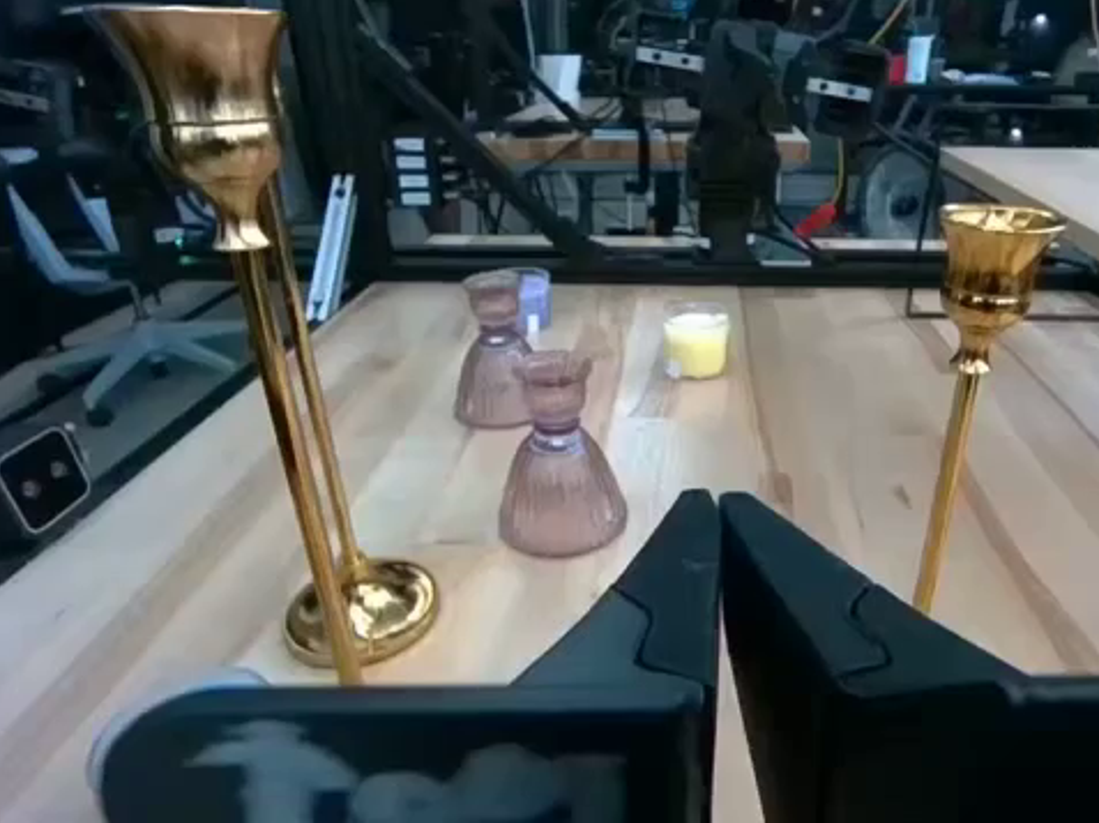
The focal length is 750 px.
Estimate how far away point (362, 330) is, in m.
0.65
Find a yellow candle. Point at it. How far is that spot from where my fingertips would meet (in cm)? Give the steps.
Where the fingertips would meet: at (732, 532), depth ≈ 10.9 cm
Yellow candle: at (696, 326), depth ≈ 54.7 cm
Ahead = object depth - fingertip depth = 54.7 - 10.9 = 43.8 cm
Right of the fingertips ≈ 1.7 cm
Down from the fingertips ≈ -7.5 cm
Straight-line distance = √(ahead² + right² + down²) = √(43.8² + 1.7² + (-7.5)²) = 44.5 cm
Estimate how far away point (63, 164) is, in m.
0.75
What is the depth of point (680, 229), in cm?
83.0
